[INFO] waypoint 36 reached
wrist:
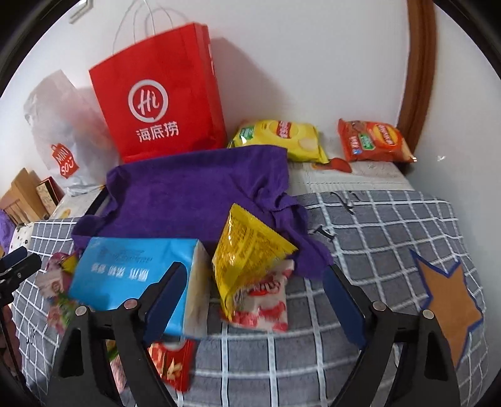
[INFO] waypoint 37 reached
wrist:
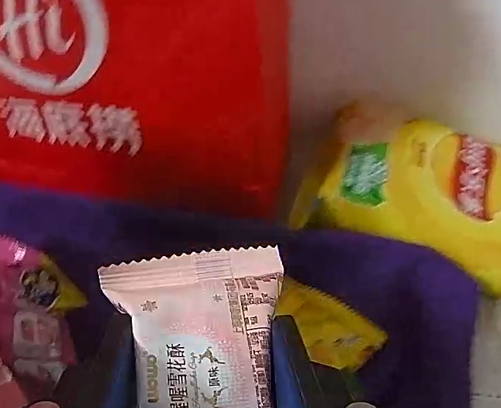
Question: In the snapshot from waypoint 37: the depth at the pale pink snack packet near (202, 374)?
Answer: 10.1 cm.

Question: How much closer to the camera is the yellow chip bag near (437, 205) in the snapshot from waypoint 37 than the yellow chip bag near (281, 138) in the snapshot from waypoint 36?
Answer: 9.4 cm.

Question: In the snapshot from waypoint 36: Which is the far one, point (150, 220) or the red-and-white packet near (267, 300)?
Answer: Point (150, 220).

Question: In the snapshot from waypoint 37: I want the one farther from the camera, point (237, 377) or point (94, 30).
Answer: Point (94, 30).

